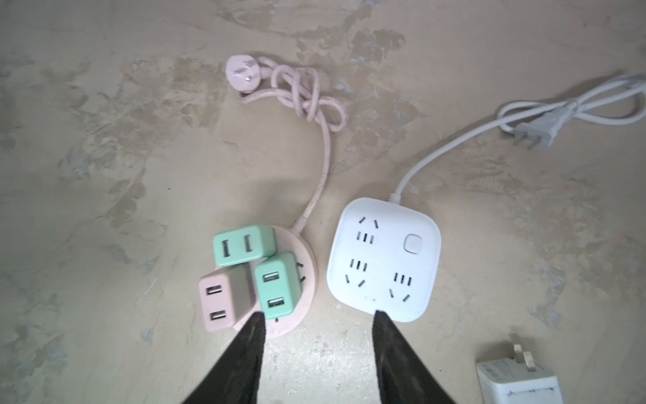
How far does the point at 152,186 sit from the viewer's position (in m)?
0.269

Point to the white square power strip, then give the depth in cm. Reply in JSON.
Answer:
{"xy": [384, 258], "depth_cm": 21.2}

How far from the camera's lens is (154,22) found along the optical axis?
292mm

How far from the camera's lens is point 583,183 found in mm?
235

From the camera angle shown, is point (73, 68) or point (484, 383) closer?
point (484, 383)

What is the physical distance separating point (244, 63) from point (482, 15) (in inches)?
10.85

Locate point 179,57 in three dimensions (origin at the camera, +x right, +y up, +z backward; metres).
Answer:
(-0.175, 0.165, -0.284)

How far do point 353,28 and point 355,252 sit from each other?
0.244 metres

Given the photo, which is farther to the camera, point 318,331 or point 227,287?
point 318,331

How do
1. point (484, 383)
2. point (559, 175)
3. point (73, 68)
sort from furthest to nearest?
point (73, 68), point (559, 175), point (484, 383)

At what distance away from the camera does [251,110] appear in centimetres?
26.9

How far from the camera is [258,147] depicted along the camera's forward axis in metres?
0.264

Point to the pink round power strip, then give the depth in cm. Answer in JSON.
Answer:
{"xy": [310, 279], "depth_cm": 21.6}

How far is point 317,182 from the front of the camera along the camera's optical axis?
0.254 m

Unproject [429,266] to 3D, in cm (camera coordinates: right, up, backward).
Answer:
(10.1, -5.8, -20.9)

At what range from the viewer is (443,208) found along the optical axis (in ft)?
0.795

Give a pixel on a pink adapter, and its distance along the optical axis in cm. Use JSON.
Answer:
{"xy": [224, 300], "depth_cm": 17.5}

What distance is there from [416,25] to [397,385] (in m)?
0.325

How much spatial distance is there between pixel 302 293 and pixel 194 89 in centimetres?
25.7

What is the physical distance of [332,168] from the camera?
0.256 metres
